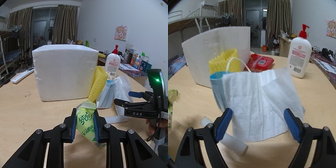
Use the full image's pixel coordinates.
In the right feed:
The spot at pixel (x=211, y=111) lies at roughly 16.2 centimeters from the camera.
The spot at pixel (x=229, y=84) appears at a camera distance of 10.6 centimeters.
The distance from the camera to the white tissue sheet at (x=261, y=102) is 12.3 centimeters.
